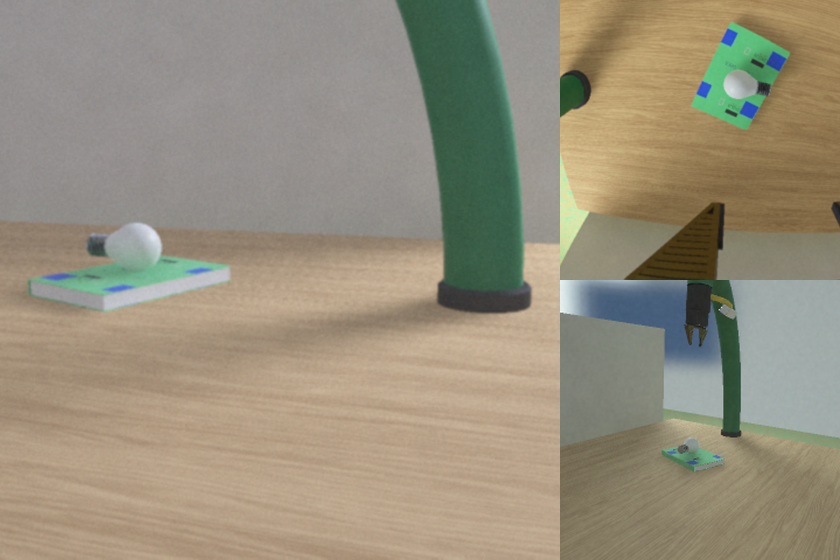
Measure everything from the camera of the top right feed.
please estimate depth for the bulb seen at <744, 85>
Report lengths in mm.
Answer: 372 millimetres
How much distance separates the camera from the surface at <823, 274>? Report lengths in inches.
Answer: 21.1 inches
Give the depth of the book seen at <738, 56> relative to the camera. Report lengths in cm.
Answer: 40.0 centimetres
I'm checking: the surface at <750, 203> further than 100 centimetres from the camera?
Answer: no
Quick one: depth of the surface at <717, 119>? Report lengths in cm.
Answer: 47.7 centimetres
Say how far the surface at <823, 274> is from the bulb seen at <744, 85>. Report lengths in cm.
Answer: 61.2 centimetres
